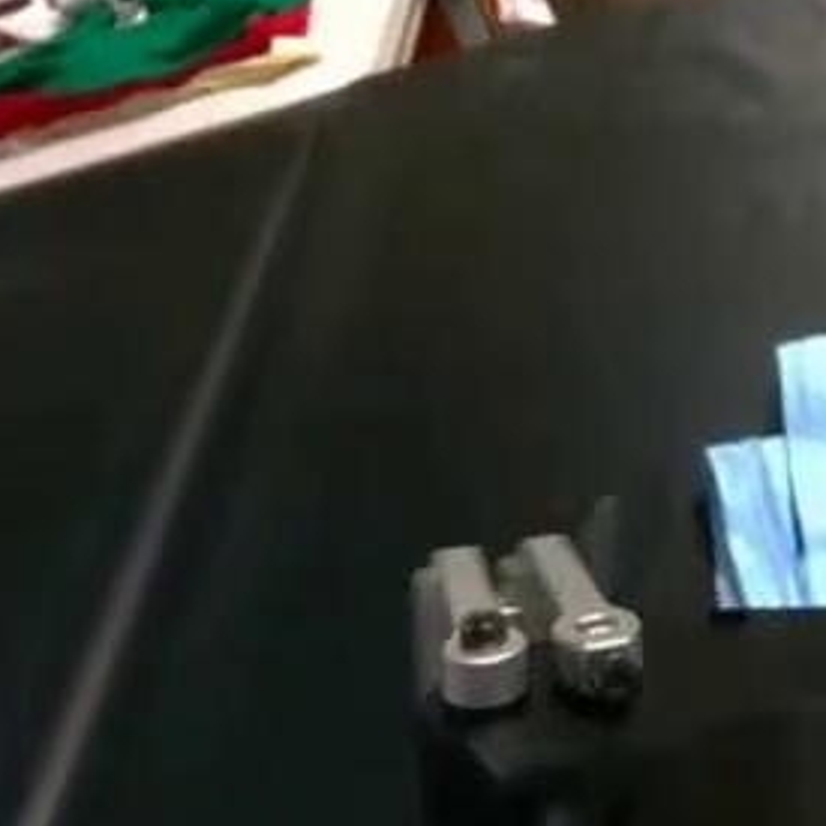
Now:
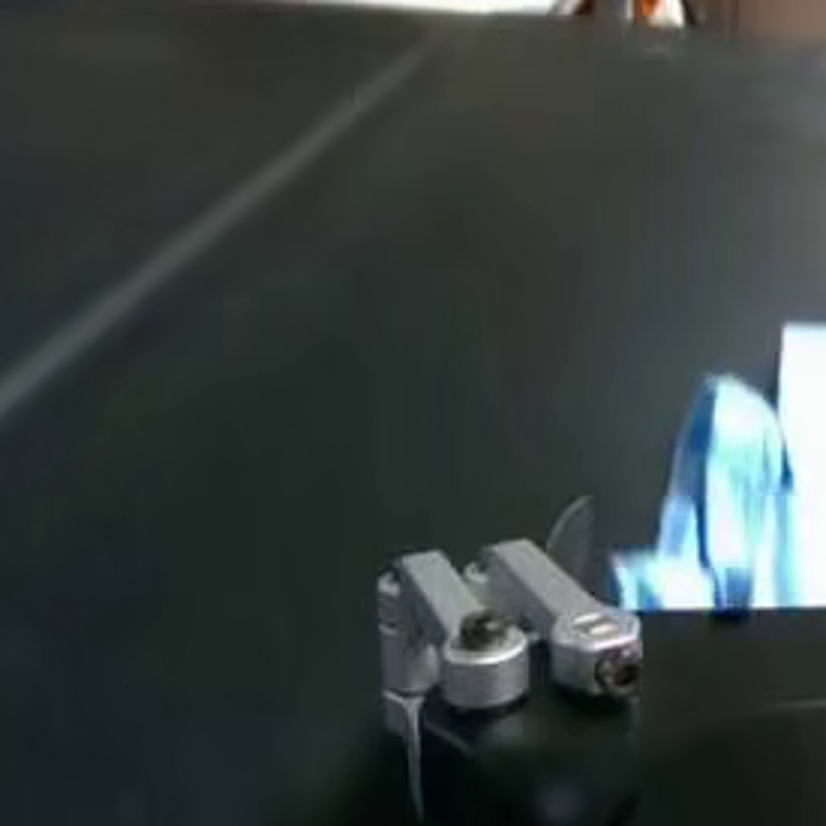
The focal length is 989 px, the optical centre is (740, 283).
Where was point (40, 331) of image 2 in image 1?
[89, 611]
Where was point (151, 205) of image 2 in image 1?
[126, 439]
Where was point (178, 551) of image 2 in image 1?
[301, 775]
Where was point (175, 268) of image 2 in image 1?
[177, 497]
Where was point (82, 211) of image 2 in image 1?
[68, 471]
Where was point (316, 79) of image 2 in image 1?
[215, 235]
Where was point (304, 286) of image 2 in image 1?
[297, 470]
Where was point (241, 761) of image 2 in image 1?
out of view
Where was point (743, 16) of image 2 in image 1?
out of view
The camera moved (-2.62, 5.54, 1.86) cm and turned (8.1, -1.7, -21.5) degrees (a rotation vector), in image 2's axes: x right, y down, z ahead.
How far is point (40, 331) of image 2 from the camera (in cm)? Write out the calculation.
Same point in image 1: (89, 611)
Lens distortion: too large to triangulate
Depth by eye: about 31.2 cm
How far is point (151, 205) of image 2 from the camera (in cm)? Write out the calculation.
Same point in image 1: (126, 439)
Lens distortion: small
Without the rotation = (126, 439) rotated by (-8.1, 1.7, 21.5) degrees = (116, 345)
Parallax in y = 345 - 205 = 140 px
Pixels from centre = 345 - 283 = 62 px
Depth = (focal length * move down - pixels from centre * move ahead) / parallax = (989 * 5.54 - 62 * 1.86) / 140 = (5479.06 - 115.32) / 140 = 5363.74 / 140 = 38.3 cm
